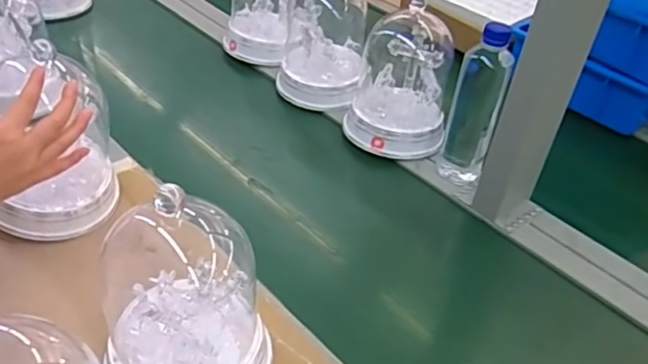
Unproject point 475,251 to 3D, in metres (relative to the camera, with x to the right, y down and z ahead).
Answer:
(0.220, 0.102, 0.832)

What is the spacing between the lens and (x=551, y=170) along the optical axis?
43.32 inches

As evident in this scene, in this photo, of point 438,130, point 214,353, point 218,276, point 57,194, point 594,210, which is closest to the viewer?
point 218,276

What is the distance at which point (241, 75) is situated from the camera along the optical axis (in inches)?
43.99

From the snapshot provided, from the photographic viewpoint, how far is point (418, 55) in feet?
2.842

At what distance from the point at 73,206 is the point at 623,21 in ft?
2.684

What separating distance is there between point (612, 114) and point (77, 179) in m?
0.820

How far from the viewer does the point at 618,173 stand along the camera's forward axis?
3.378ft

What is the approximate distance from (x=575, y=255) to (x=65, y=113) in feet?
1.962

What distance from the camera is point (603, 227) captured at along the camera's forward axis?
1090 mm

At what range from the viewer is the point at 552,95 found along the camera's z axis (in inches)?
25.66

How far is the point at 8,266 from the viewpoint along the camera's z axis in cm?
65.2

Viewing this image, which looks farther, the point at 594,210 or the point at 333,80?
the point at 594,210

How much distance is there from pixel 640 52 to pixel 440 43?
32.1 centimetres

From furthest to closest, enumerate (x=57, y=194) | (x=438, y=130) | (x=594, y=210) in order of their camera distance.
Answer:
(x=594, y=210) → (x=438, y=130) → (x=57, y=194)

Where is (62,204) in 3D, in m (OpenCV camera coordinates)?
(-0.302, 0.028, 0.678)

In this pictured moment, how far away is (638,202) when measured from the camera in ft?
3.403

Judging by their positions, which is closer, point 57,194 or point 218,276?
point 218,276

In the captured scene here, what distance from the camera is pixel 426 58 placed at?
0.861 meters

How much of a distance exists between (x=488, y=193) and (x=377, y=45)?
0.277m

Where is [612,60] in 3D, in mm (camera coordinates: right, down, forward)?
(452, -187, 926)

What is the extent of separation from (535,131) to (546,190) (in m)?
0.477
